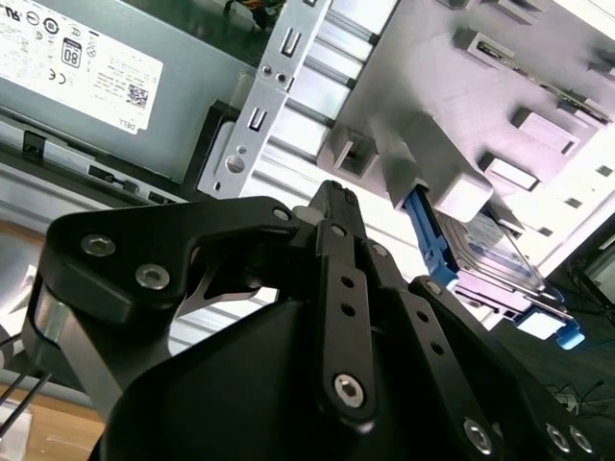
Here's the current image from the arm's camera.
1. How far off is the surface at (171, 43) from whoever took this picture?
17.8 cm.
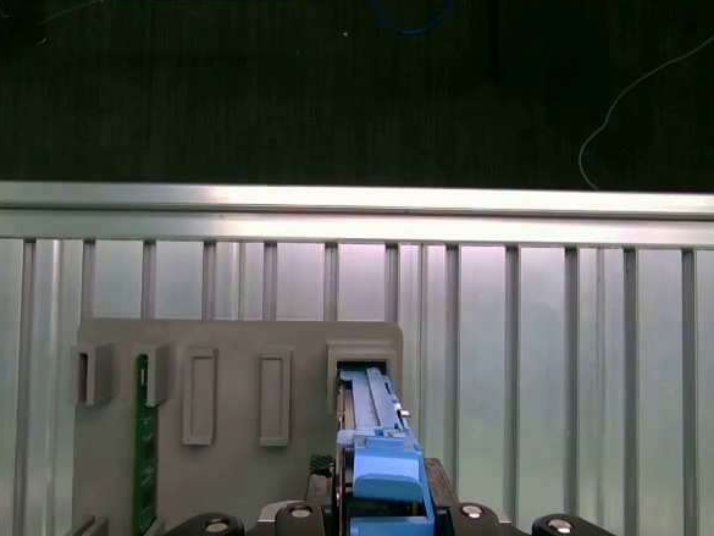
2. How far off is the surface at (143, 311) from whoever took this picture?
30.7 cm.
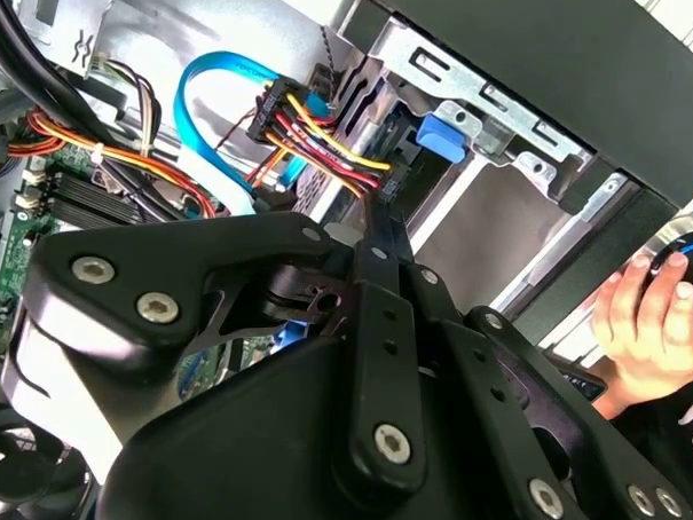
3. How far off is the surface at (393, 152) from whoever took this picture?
15.9 cm.
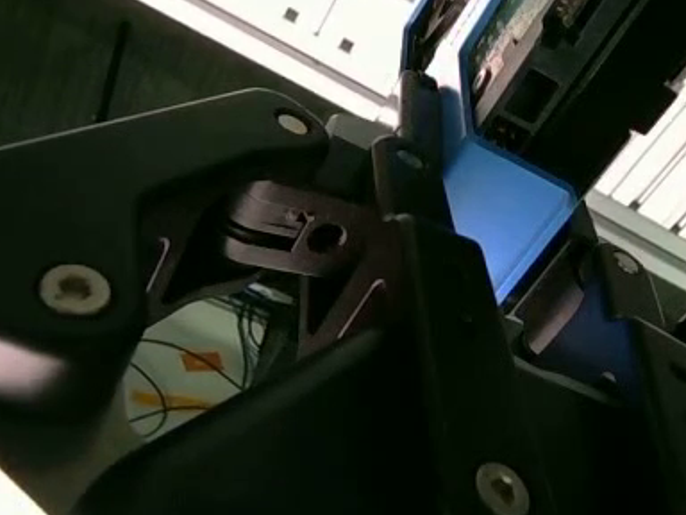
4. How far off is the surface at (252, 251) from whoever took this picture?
11.5 cm.
